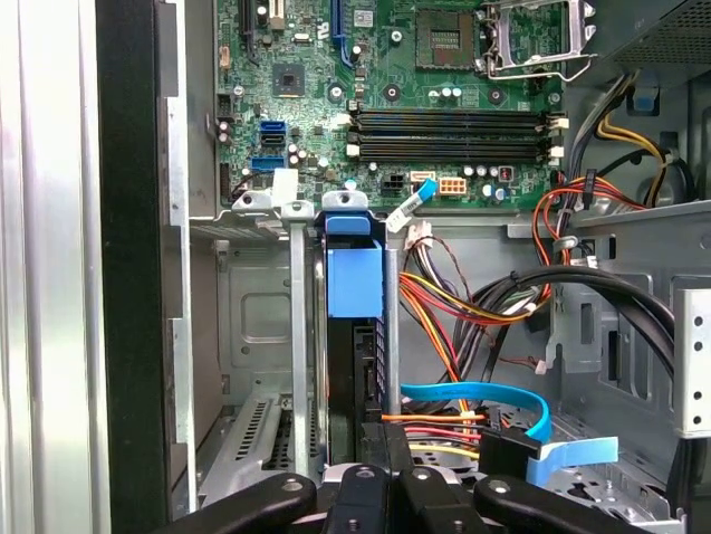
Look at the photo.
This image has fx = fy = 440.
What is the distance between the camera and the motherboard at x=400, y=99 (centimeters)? 31.1 cm or so.
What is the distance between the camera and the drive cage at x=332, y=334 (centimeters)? 17.3 cm or so.
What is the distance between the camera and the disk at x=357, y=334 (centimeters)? 17.4 cm or so.
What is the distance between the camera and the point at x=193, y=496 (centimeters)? 15.5 cm or so.
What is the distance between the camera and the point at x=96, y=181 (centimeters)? 31.0 cm or so.
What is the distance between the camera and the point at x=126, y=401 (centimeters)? 14.6 cm or so.
